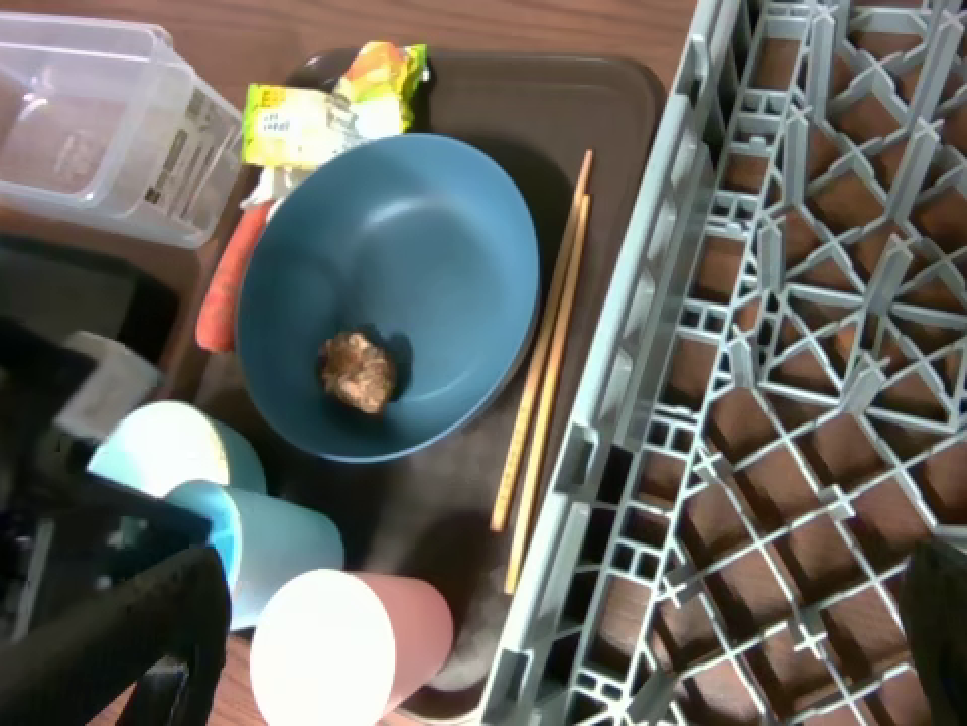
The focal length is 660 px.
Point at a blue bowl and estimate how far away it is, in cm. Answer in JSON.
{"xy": [395, 255], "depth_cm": 43.9}
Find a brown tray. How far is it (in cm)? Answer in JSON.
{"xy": [532, 107], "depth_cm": 44.0}
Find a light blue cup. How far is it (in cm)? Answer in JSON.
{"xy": [274, 537], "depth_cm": 34.3}
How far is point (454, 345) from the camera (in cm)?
41.1
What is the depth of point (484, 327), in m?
0.406
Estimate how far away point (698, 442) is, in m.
0.342
